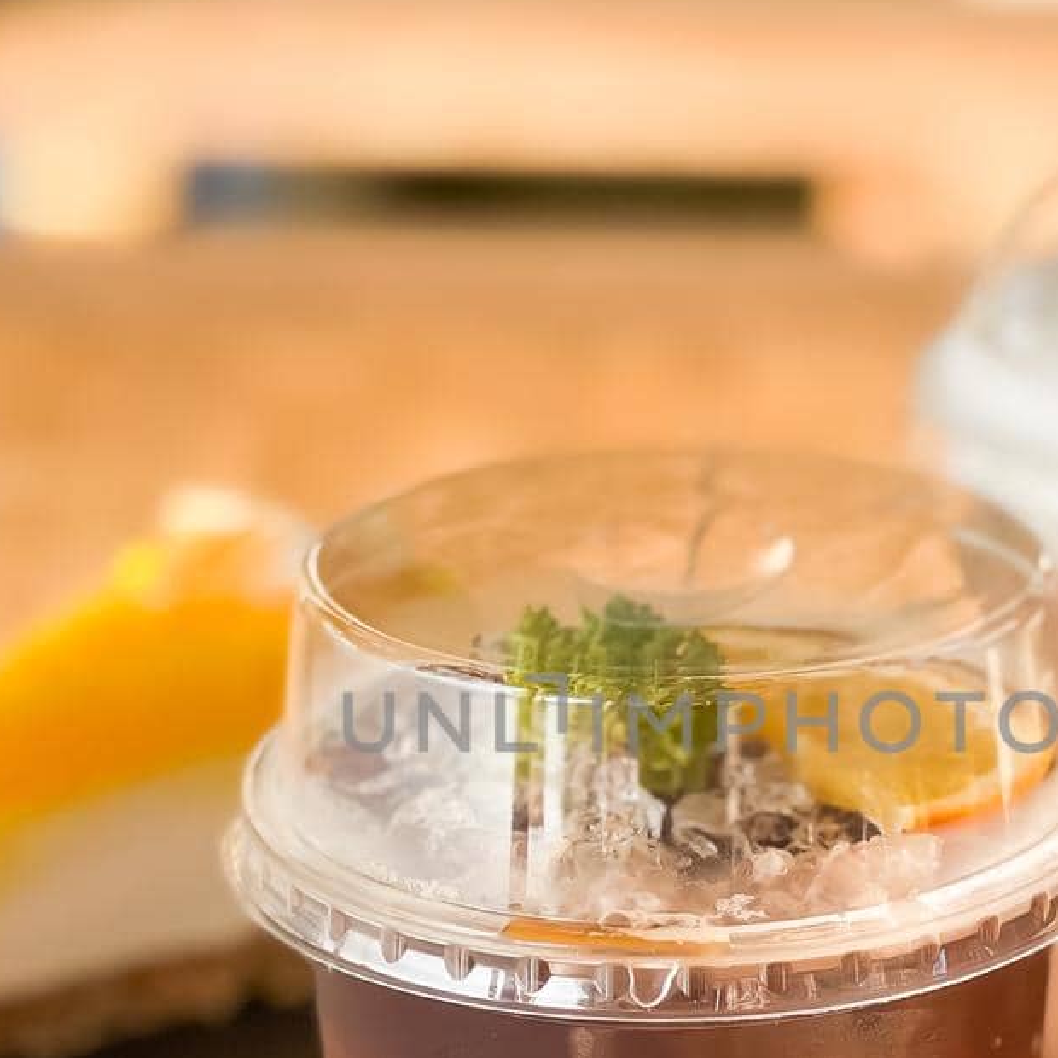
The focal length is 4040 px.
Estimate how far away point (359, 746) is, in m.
0.423
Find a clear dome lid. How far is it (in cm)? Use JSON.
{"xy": [678, 739], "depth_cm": 40.1}
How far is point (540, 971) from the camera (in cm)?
39.4
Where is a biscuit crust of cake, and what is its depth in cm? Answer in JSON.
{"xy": [77, 1017], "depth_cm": 57.8}
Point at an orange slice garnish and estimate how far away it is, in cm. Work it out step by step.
Position in the image: (901, 748)
Edges: (765, 720), (1046, 777)
Size in pixels = sqrt((1046 - 765)^2 + (777 - 720)^2) = 287 px
True size: about 2.9 cm
Distance = focal length * true size / size in pixels = 4040 * 2.9 / 287 = 40.8 cm
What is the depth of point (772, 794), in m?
0.406
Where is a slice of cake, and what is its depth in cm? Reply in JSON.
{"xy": [81, 818], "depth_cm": 58.7}
